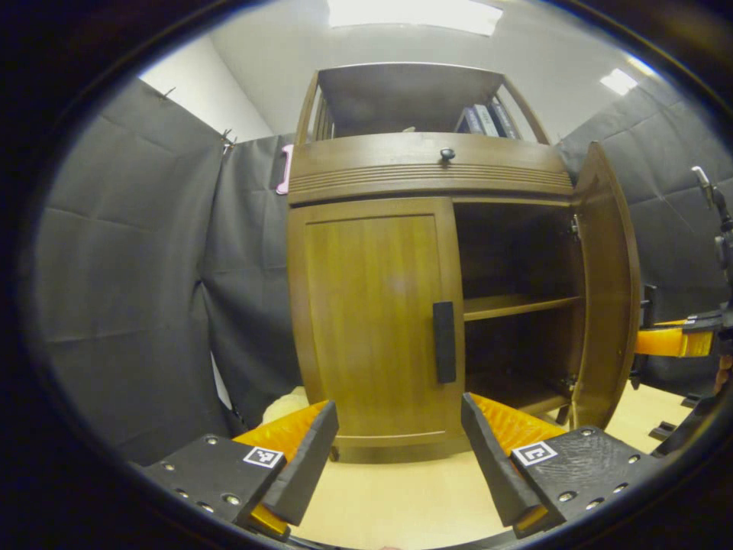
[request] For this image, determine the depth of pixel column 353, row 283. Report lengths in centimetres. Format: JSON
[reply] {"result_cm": 37}
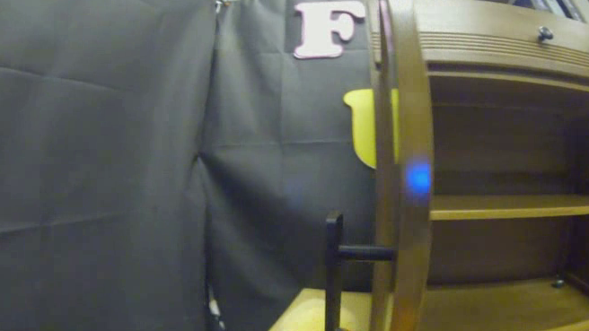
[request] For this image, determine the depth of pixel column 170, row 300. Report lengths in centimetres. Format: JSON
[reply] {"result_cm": 76}
